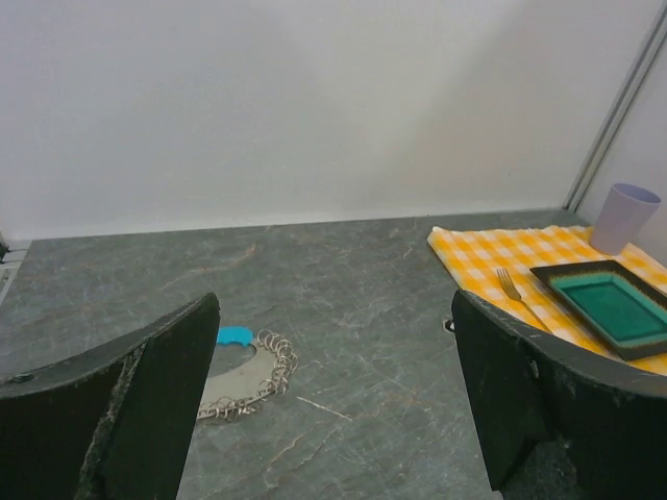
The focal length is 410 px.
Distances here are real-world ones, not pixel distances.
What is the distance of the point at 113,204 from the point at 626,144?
1039 mm

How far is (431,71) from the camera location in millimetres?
712

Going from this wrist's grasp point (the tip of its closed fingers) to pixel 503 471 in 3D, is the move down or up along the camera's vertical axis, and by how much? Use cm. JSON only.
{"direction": "down", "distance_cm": 3.7}

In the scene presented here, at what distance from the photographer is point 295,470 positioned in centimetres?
40.0

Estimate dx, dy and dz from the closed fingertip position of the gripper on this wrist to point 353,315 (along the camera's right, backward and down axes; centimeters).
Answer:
(2.2, -44.1, 7.3)

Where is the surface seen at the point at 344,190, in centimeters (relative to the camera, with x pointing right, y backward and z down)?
(0.9, -79.5, -11.9)

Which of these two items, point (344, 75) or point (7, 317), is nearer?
point (7, 317)

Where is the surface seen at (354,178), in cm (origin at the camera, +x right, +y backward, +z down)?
(2.9, -78.7, -14.0)

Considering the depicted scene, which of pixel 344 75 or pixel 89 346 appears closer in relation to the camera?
pixel 89 346

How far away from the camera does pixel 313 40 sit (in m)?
0.624

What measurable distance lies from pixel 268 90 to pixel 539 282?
0.554 m

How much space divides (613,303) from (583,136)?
1.413 ft

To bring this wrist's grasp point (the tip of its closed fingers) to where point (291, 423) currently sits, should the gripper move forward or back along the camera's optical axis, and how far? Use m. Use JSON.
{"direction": "forward", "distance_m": 0.291}

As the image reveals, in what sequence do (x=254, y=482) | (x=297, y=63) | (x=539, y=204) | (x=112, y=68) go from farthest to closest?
1. (x=539, y=204)
2. (x=297, y=63)
3. (x=112, y=68)
4. (x=254, y=482)

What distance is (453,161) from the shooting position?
0.837m

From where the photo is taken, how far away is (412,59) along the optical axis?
689 mm

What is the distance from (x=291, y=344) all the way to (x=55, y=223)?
45.2 centimetres

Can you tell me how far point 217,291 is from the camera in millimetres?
596

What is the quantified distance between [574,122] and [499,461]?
962 mm

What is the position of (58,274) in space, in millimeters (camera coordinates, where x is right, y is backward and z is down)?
(-405, -584, 33)

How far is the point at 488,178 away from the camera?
2.923 feet

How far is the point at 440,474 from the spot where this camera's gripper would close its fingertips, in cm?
35.3

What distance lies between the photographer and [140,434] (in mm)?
91

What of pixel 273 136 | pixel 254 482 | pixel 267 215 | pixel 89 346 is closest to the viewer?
pixel 254 482

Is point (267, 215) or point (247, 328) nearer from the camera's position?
point (247, 328)

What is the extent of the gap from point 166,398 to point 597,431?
95 mm

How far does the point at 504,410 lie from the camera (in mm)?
103
